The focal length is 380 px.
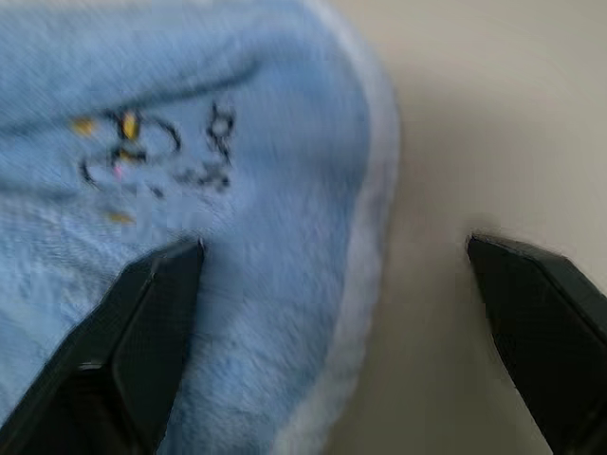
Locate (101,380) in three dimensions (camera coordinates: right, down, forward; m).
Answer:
(-0.030, 0.023, 0.057)

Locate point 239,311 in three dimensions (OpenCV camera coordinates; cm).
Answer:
(-1.4, 2.0, 8.7)

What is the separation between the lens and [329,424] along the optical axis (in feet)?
0.262

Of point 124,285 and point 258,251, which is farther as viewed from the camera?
point 258,251

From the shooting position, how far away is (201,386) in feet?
0.264

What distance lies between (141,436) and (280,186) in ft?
0.221

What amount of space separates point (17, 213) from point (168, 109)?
4.8 centimetres

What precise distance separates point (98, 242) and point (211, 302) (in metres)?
0.033

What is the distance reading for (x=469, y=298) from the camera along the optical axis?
93mm

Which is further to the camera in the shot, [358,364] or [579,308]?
[358,364]

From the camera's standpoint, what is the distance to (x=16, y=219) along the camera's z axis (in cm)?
9.2

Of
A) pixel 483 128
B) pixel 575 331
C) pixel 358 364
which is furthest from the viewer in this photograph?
pixel 483 128

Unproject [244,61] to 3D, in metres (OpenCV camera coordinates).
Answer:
(-0.016, -0.049, 0.110)

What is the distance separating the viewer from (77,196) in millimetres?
100

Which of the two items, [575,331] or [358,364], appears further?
[358,364]

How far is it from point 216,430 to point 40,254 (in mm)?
58

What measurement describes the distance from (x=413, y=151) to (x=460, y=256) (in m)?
0.031

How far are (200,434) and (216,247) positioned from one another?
0.042m

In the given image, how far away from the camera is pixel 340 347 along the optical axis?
0.089 m

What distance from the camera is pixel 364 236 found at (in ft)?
0.327

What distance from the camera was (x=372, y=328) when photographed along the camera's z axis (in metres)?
0.085

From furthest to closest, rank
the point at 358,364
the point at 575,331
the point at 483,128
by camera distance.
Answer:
the point at 483,128
the point at 358,364
the point at 575,331

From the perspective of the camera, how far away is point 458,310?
0.091 metres
